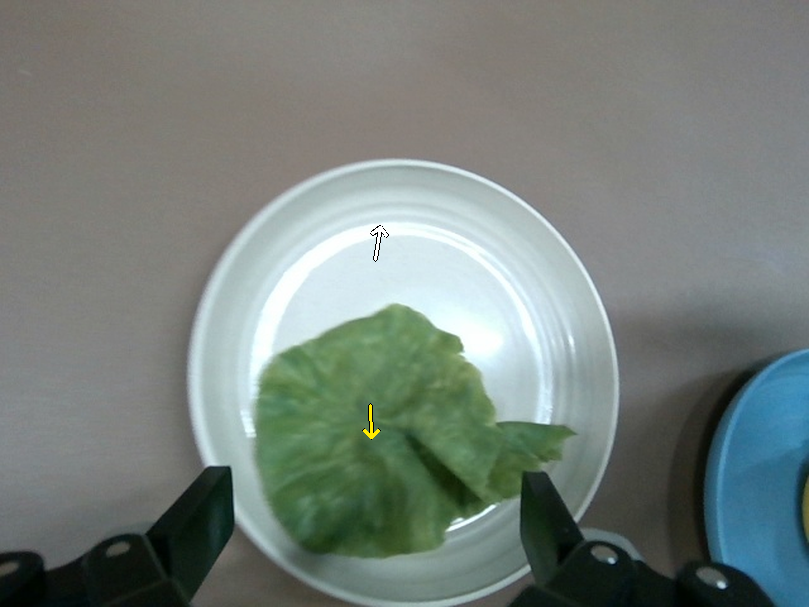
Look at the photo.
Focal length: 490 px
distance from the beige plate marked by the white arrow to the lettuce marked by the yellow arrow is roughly 10.1 centimetres
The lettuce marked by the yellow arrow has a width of 10.7 centimetres.
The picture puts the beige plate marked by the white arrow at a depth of 24.4 centimetres.
